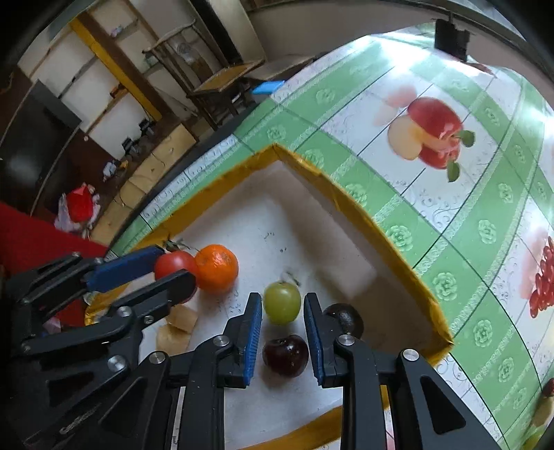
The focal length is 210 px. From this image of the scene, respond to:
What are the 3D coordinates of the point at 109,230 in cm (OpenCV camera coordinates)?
(-141.4, -13.1, 136.5)

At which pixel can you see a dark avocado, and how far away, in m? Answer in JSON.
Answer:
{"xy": [346, 320], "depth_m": 0.111}

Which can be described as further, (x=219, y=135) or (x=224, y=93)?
(x=224, y=93)

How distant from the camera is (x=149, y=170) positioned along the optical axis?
130.4 centimetres

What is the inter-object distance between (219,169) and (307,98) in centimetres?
12.0

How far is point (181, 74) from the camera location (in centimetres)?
104.3

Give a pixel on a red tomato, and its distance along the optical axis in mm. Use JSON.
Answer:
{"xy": [175, 265], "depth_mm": 120}

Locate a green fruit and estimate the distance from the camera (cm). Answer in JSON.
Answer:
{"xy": [282, 302], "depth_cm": 12.1}

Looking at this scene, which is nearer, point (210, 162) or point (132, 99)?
point (210, 162)

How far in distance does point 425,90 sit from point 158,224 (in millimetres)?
287

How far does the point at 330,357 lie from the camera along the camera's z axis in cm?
7.2

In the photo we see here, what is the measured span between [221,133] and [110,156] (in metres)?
1.830

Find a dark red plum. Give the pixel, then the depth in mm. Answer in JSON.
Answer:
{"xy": [286, 355], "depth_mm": 115}

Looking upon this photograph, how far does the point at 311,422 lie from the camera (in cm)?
9.6

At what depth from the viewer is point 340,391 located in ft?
0.370

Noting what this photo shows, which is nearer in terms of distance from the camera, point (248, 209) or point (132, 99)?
point (248, 209)

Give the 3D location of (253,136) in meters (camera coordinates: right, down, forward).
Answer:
(-0.026, -0.113, 0.200)

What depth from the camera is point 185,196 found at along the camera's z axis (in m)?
0.206

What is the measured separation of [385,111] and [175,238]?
0.750ft

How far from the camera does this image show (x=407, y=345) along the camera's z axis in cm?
10.9

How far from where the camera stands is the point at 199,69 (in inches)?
40.41

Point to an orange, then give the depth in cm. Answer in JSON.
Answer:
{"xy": [217, 267], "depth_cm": 14.0}
